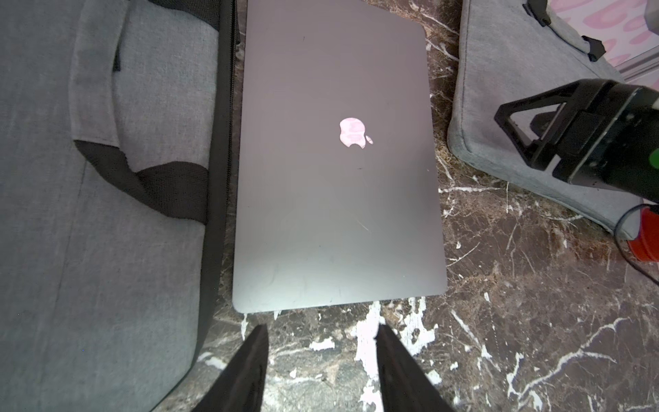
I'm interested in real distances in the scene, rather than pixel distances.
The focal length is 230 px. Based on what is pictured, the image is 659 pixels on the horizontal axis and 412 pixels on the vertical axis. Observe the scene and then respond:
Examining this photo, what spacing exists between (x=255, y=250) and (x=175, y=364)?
0.08 meters

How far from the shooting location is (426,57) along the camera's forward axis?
0.29m

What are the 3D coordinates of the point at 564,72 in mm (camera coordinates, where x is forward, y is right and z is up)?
(345, 363, 186)

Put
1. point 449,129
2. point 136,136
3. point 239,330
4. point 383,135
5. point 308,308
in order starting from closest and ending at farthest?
point 136,136 → point 239,330 → point 308,308 → point 383,135 → point 449,129

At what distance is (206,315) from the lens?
15.4cm

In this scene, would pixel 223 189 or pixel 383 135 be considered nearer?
pixel 223 189

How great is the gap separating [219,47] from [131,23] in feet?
0.18

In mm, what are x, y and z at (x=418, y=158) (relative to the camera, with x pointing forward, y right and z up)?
(255, 106, 48)

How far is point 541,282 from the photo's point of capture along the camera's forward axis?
1.030 ft

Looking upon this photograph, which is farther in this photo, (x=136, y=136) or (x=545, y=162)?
(x=545, y=162)

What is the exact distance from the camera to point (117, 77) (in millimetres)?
154

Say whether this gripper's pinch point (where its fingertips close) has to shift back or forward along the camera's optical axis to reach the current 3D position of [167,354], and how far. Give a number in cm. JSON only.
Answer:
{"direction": "forward", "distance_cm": 4.1}

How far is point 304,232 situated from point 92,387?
0.488 feet

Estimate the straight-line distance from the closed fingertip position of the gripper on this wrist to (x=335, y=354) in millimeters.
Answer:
133

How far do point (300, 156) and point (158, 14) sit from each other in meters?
0.14

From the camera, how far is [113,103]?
152 mm

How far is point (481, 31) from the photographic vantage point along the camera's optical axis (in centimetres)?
29.5

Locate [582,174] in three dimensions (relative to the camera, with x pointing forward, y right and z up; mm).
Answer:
(179, 202, 22)

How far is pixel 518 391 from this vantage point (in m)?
0.27

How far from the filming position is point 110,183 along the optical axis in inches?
5.20

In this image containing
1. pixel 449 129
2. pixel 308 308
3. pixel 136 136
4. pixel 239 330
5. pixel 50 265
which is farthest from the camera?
pixel 449 129

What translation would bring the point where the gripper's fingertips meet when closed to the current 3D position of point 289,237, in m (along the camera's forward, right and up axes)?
(0.100, -0.028, 0.025)

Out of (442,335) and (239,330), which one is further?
(442,335)

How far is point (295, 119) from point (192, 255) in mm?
136

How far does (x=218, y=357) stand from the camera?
0.17 m

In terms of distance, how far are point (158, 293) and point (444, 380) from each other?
27.5 centimetres

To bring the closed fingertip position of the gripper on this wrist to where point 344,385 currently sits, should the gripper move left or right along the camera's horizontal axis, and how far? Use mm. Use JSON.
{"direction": "right", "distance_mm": 19}
